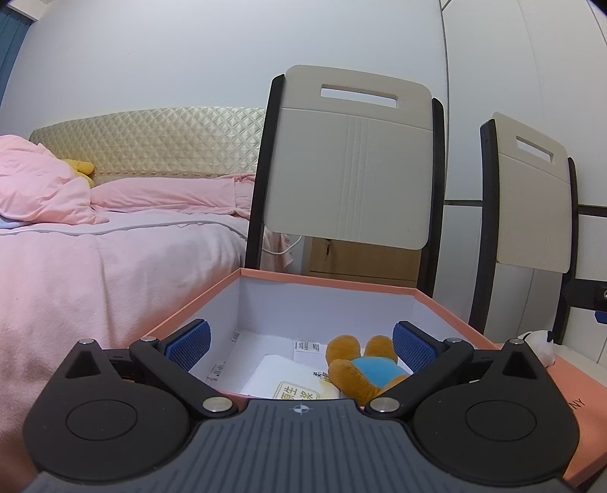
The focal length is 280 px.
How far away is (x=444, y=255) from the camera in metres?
1.290

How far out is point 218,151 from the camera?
1.168 meters

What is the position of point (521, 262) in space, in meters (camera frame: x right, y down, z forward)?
(0.461, 0.015, 0.463)

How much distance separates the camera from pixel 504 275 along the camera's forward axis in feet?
2.619

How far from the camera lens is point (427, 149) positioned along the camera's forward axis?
46.1 cm

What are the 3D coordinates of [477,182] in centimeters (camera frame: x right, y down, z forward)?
(75.0, -31.0, 101.5)

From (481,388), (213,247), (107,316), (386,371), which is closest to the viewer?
(481,388)

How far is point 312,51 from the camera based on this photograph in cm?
118.3

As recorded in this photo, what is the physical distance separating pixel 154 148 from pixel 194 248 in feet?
3.508

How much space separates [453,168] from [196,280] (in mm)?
1337

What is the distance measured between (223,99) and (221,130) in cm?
20.4

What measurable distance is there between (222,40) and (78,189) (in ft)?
3.826

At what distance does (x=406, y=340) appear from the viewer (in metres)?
0.126

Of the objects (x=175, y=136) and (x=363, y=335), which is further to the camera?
(x=175, y=136)

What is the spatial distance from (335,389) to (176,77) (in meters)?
1.567

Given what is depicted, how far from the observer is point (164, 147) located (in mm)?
1142

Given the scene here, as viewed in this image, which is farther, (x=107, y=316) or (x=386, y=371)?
(x=386, y=371)

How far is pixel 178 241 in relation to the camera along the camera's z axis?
1.129 ft

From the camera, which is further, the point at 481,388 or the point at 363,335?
the point at 363,335

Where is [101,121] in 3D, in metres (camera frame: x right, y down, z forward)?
(-1.072, -0.716, 1.123)

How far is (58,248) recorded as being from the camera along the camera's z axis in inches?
7.16

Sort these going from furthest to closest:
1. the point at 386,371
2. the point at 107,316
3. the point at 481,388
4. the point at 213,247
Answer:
the point at 213,247 > the point at 386,371 > the point at 107,316 > the point at 481,388

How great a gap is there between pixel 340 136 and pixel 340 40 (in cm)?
116.7
